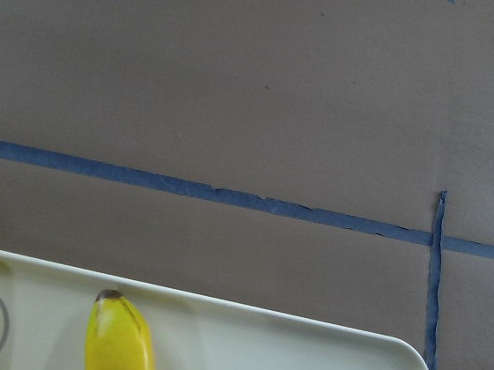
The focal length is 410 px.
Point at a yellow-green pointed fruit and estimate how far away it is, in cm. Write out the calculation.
Location: (119, 354)
Edges: (85, 358), (153, 355)
Size in pixels = √((153 − 85)² + (358 − 355)²) = 68 px
Physical size ≈ 3.1 cm
Distance = focal length × physical size / size in pixels = 410 × 3.1 / 68 = 18.7 cm
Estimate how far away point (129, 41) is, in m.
0.259
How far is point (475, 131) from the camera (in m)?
0.323
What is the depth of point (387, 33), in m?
0.317
